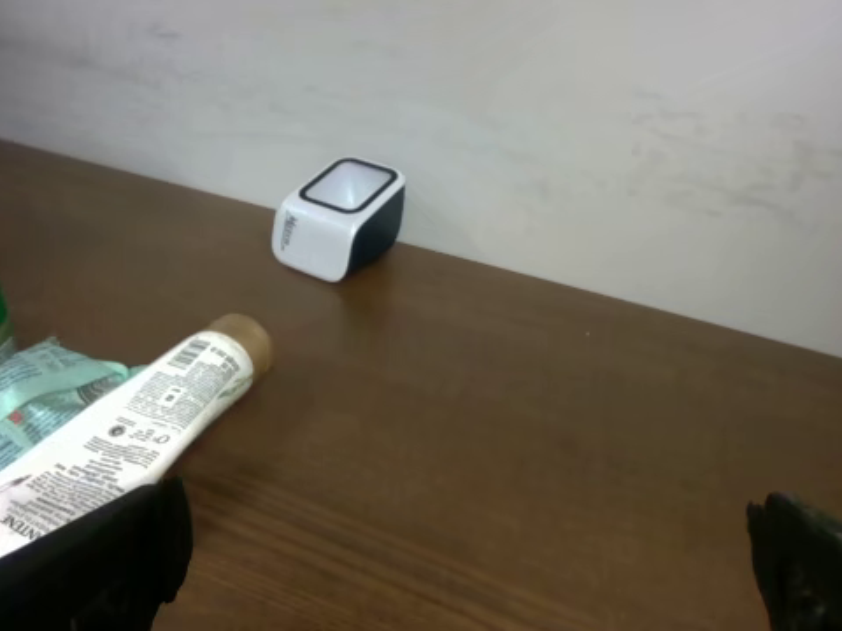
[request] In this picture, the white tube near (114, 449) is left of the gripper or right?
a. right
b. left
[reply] b
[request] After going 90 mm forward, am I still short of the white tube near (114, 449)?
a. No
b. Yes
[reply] b
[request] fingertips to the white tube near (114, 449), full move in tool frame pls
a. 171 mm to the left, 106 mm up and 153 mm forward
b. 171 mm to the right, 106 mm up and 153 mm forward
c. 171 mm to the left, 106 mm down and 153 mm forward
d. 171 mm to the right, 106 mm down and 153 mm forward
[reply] c
